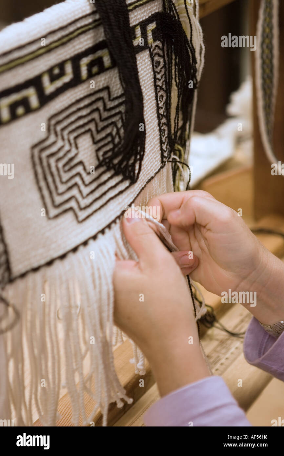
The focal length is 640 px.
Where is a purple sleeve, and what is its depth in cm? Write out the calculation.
Location: (197, 406)
Endpoints: (146, 413), (236, 403)
Span in the image = sqrt((236 - 146)^2 + (413 - 403)^2) = 91 px
Physical span ≈ 9.5 cm
Distance from the camera = focal length * physical span / span in the image = 640 * 9.5 / 91 = 66.8 cm
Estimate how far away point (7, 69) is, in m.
0.591
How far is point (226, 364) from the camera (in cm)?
98.3
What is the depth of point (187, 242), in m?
0.834
